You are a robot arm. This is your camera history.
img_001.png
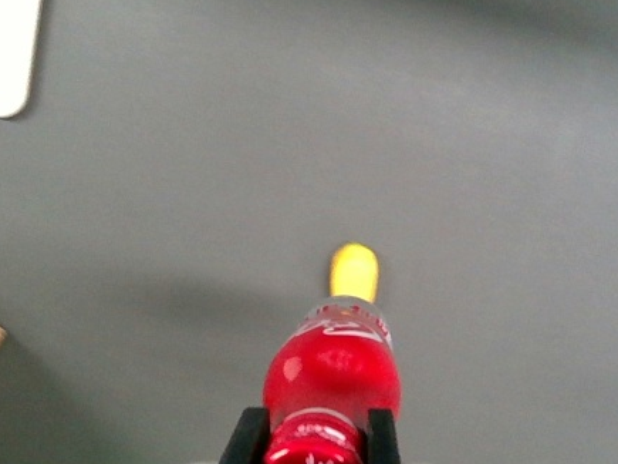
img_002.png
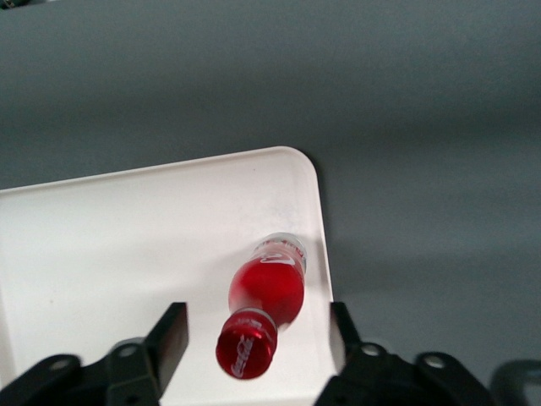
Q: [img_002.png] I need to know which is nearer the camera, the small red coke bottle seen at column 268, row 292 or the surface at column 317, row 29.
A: small red coke bottle seen at column 268, row 292
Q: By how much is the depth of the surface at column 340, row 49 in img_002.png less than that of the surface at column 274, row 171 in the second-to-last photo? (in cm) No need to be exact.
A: 35
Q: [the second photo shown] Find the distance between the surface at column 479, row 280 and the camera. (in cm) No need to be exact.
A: 31
